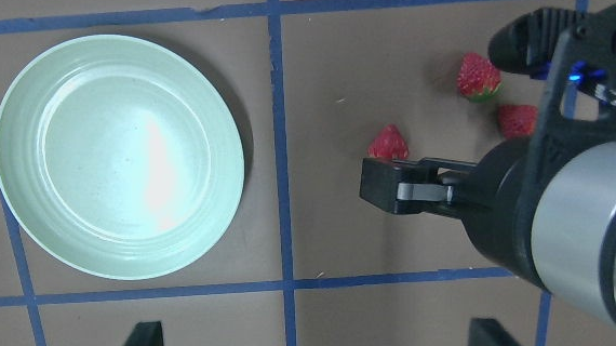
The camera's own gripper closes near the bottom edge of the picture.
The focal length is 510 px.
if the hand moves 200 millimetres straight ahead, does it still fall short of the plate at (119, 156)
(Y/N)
Y
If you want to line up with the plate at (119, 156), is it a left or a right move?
left
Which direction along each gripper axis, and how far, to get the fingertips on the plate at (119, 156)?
150 millimetres left; 26 millimetres up; 268 millimetres forward
